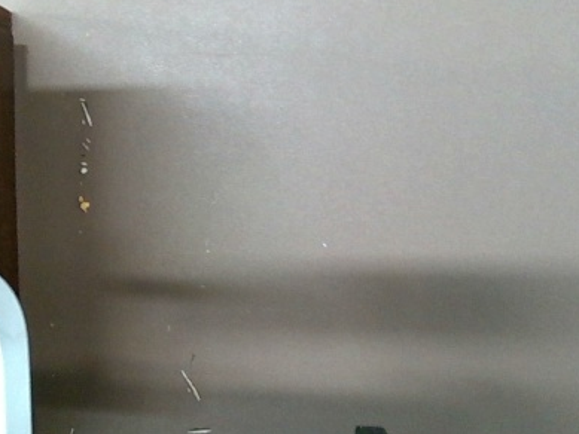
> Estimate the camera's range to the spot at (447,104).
10.2 inches
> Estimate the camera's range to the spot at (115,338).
10.8 inches
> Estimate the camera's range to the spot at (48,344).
10.9 inches
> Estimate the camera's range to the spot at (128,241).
10.6 inches
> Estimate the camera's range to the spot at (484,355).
10.7 inches
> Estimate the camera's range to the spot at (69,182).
10.5 inches
